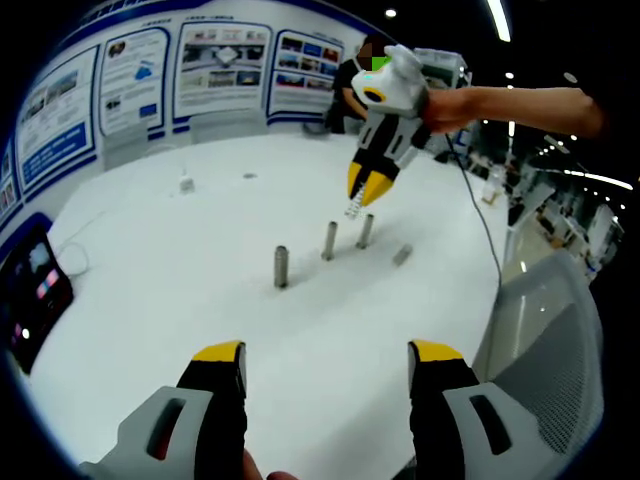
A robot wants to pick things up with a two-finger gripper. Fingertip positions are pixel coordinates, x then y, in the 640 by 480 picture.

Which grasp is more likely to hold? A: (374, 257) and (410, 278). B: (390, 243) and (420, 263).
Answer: B

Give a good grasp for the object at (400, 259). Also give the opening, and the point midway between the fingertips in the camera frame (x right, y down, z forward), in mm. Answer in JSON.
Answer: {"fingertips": [[393, 250], [411, 262]], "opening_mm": 37, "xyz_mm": [128, 18, 328]}

